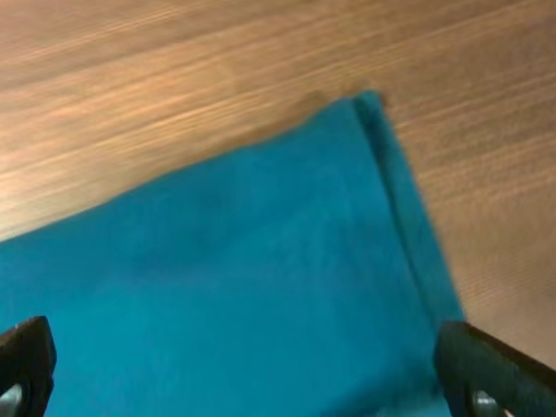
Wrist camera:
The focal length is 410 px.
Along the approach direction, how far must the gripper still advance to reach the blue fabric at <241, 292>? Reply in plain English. About 9.7 centimetres.
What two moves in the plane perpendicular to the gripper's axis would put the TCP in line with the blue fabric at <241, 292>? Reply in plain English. Go 0.7 centimetres to the left and 6.5 centimetres down.
